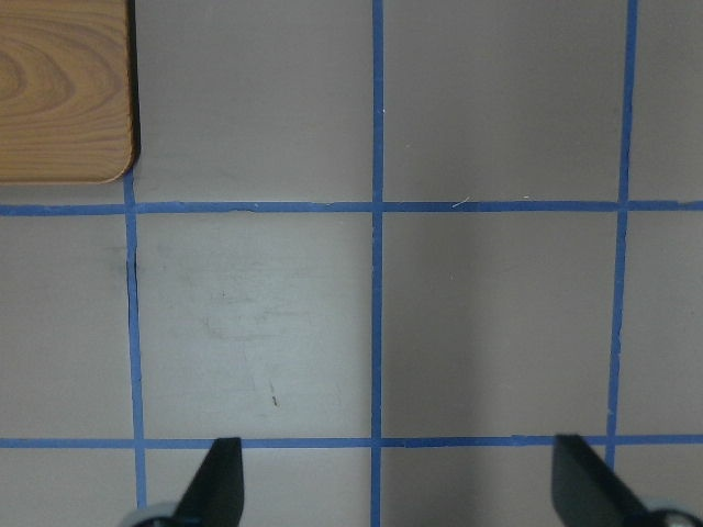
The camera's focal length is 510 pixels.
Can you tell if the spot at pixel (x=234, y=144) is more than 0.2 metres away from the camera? yes
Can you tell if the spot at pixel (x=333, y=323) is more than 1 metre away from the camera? no
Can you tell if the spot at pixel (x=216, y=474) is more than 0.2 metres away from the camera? no
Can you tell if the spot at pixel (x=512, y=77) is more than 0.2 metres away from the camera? yes
